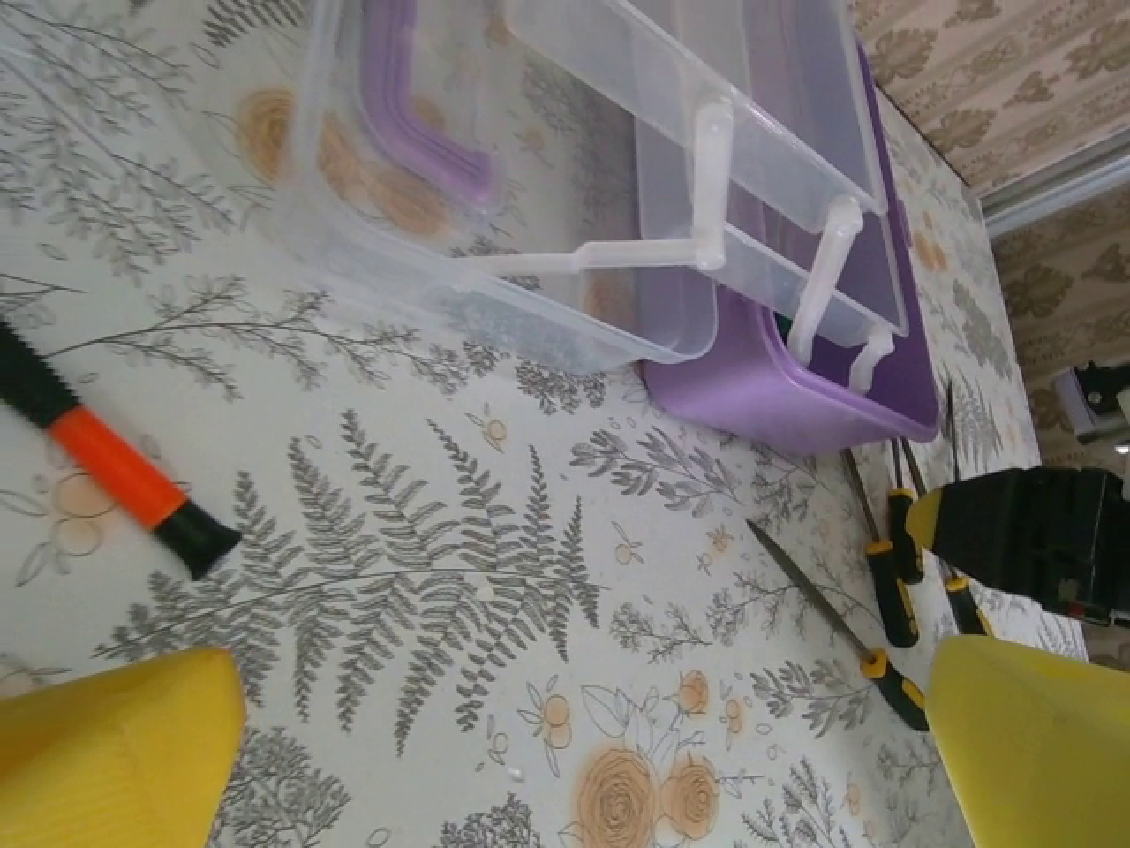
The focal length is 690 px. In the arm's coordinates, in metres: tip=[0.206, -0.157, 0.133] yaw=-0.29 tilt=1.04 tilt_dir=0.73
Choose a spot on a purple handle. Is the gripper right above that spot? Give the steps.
Purple handle: pixel (410, 142)
Spot straight below the gripper: (272, 686)
Error right in the picture ~ 0.017 m
Error up in the picture ~ 0.184 m
Picture right, in the arm's axes = (cos(yaw), sin(yaw)) = (cos(-0.29), sin(-0.29)) = (0.958, -0.286)
Picture up, in the arm's axes = (-sin(yaw), cos(yaw)) = (0.286, 0.958)
Move = error right * picture right + error up * picture up = 0.017 * (0.958, -0.286) + 0.184 * (0.286, 0.958) = (0.069, 0.171) m
Target = tip + move = (0.206, -0.157) + (0.069, 0.171) = (0.275, 0.014) m
Distance to move = sqrt(0.069**2 + 0.171**2) = 0.184 m
Lined up (within 0.02 m)? 0.184 >= 0.02, so no
